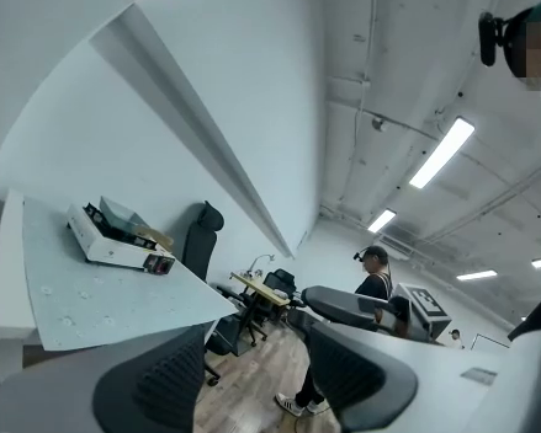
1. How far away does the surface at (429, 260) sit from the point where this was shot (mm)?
3710
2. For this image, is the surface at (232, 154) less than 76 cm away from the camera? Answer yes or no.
No.
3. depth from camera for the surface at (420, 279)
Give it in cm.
388.5
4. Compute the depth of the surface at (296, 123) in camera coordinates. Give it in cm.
168.7
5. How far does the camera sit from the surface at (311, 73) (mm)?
1503
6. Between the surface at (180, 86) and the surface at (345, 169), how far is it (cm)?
296.2
